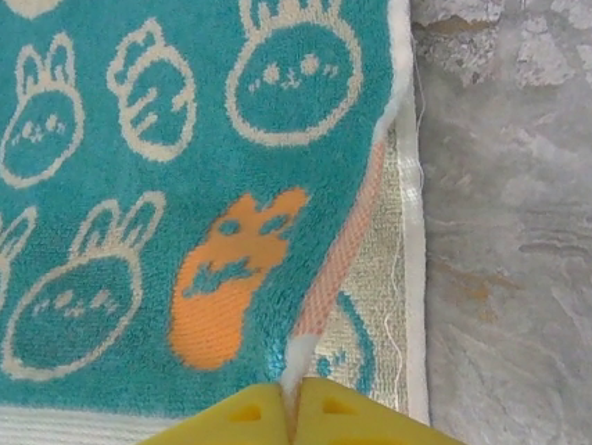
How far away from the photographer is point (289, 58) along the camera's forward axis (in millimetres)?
171

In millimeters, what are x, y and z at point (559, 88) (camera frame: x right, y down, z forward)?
(74, -38, 151)

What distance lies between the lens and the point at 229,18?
0.182 meters

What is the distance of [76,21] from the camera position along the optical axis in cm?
21.1

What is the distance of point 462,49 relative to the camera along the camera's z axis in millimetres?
162

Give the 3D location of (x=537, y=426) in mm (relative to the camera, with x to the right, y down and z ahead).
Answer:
(69, 58, 156)

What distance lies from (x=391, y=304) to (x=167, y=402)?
80mm

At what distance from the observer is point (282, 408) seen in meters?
0.082

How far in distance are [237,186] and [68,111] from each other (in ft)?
0.290

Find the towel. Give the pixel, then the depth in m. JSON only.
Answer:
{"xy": [117, 151], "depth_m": 0.196}

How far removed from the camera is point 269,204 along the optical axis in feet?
0.520

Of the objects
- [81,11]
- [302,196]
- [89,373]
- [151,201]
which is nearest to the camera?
[89,373]

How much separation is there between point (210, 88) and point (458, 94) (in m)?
0.081

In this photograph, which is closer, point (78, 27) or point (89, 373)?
point (89, 373)

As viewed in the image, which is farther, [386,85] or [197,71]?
[197,71]

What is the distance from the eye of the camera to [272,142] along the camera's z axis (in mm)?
170

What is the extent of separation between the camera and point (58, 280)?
168 millimetres

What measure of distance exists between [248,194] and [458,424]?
3.71 inches
